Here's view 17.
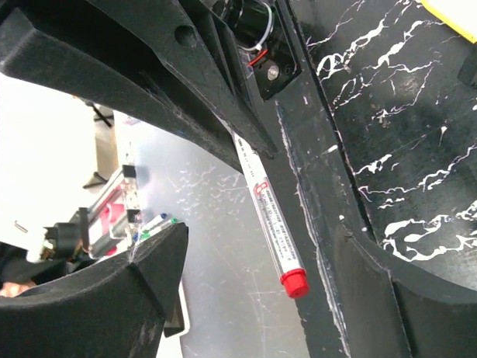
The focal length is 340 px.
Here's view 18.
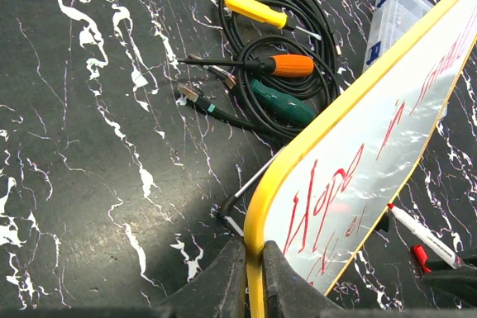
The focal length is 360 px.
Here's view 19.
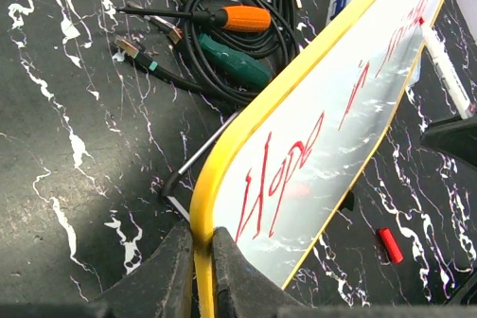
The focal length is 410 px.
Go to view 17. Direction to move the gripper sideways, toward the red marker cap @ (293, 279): right.
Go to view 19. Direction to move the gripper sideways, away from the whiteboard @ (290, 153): left.
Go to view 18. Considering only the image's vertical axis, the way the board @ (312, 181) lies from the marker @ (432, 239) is up.
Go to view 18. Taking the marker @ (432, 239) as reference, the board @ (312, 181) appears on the left side in the photo.
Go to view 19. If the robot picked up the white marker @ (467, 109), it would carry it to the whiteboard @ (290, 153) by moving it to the left in the frame.
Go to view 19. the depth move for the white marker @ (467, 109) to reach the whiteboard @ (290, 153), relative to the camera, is closer
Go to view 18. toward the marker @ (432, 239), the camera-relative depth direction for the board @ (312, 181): farther
